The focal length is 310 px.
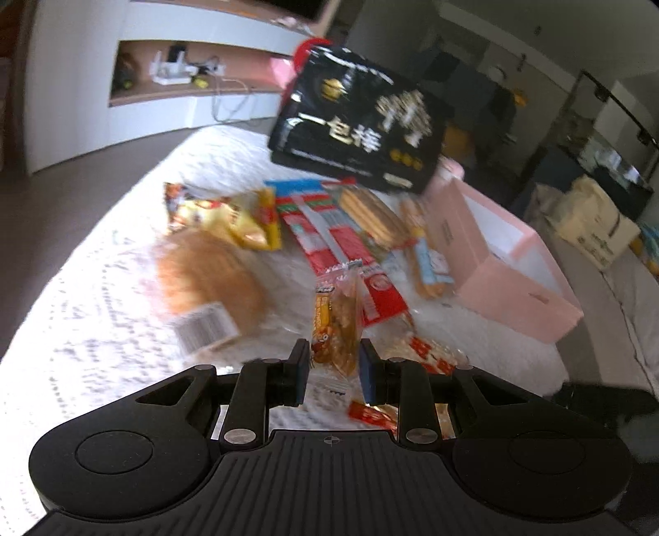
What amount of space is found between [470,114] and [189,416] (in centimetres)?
197.2

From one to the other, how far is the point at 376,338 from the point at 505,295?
17.7cm

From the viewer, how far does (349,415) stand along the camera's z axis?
0.174 meters

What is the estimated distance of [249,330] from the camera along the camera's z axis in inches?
6.45

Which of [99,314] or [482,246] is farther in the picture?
[482,246]

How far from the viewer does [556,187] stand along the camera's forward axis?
1696mm

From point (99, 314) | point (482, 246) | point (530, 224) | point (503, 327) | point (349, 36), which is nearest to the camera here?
point (99, 314)

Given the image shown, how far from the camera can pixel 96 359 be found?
0.131 meters

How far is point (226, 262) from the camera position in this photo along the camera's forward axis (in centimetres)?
18.2

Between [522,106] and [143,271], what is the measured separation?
16.772ft

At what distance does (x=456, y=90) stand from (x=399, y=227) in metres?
1.699

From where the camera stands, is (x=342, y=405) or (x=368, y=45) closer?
(x=342, y=405)

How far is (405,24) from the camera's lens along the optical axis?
9.205 ft

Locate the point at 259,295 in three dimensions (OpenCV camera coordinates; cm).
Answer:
(-4.2, 1.5, 18.0)

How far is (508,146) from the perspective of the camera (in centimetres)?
343.4

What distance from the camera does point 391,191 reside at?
0.430 m

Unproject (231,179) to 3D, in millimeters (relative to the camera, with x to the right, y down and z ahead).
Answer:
(-104, -97, 306)

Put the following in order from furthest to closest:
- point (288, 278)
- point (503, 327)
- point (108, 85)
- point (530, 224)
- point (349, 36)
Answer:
point (349, 36)
point (530, 224)
point (108, 85)
point (503, 327)
point (288, 278)

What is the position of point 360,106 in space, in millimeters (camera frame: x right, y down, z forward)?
(39, -209, 352)

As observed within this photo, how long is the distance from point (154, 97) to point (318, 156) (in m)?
1.471

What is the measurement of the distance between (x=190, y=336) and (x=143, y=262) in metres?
0.094

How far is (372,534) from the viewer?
0.035m

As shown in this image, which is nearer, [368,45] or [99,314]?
[99,314]
